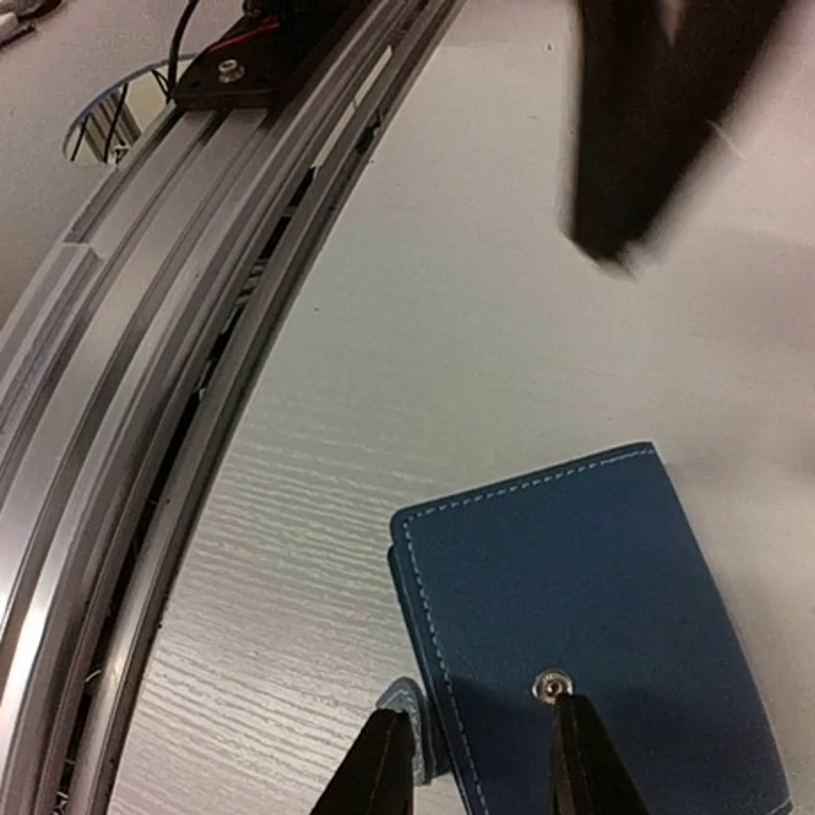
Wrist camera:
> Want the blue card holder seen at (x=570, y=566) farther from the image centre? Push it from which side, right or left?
left
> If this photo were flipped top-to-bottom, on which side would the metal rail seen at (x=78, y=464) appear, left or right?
left
